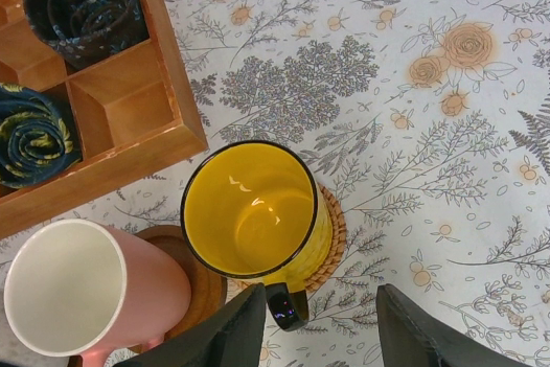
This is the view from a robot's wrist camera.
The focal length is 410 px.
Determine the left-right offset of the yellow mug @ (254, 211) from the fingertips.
5.5 centimeters to the left
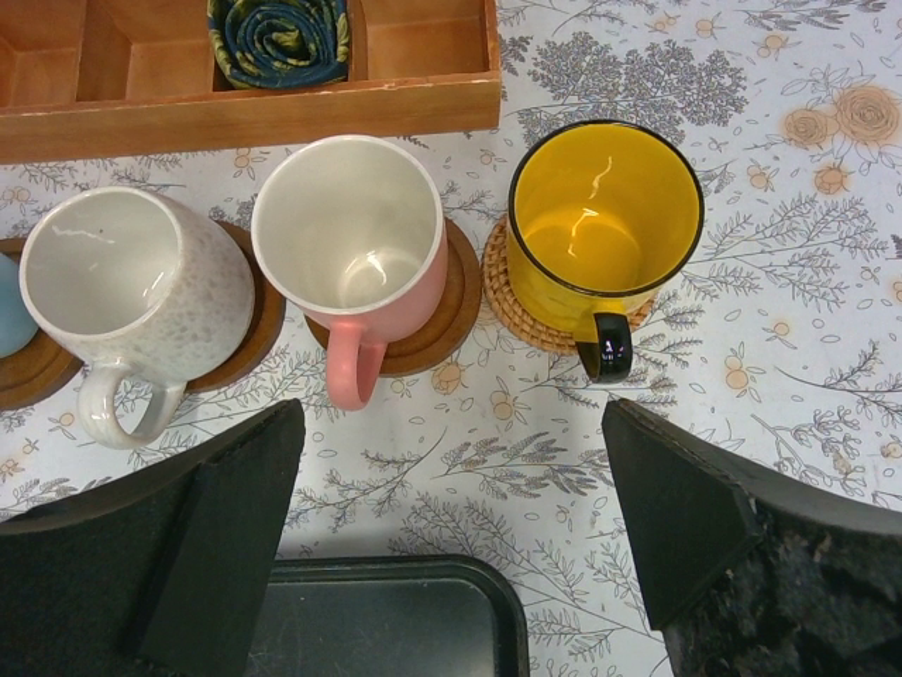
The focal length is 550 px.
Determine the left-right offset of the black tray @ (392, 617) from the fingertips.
3.4 centimeters to the left
